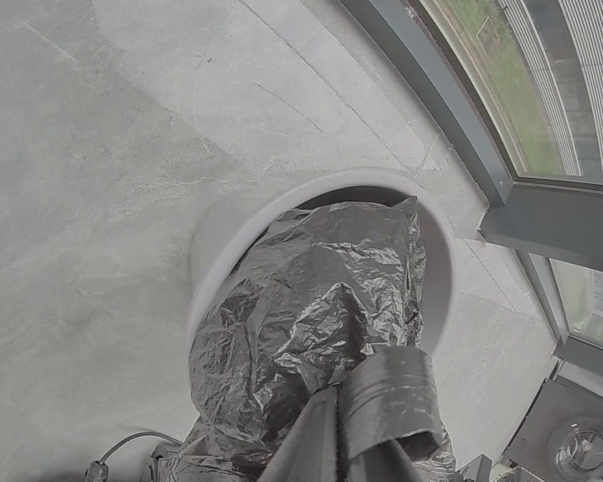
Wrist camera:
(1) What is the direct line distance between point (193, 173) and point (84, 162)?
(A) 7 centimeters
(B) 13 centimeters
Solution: (B)
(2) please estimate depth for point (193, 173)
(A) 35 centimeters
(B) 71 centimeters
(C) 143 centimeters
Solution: (A)
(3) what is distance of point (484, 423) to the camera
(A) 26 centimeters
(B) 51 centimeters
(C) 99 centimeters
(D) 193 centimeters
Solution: (C)
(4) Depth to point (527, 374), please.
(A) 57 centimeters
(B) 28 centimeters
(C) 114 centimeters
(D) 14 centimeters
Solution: (C)
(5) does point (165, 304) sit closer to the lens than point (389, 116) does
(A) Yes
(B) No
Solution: (A)
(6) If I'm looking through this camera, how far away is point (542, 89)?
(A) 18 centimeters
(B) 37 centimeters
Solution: (B)
